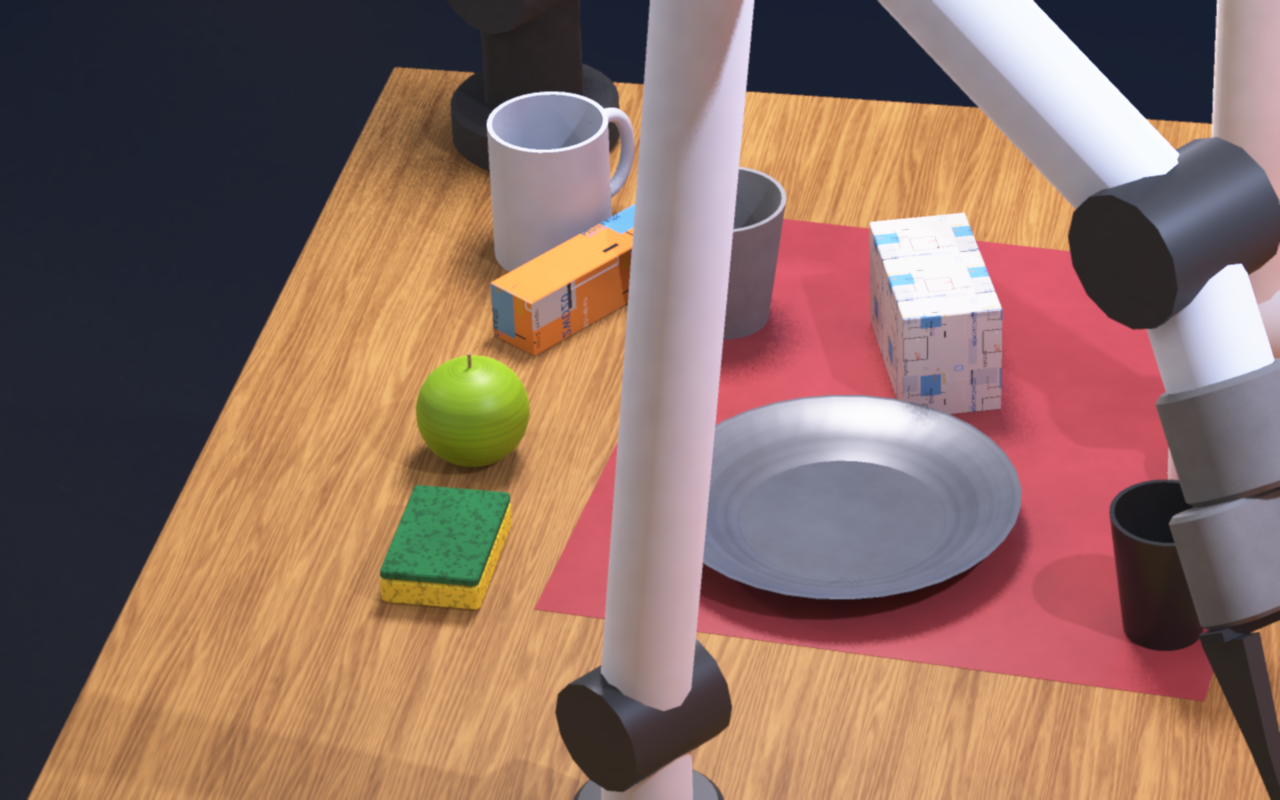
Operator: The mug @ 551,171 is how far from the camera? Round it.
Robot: about 3.0 m
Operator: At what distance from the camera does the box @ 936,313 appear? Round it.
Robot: about 2.9 m
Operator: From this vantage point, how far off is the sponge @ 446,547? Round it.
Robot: about 2.7 m
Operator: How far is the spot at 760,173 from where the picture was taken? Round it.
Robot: about 3.0 m
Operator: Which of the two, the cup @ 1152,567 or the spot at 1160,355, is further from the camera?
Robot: the cup @ 1152,567
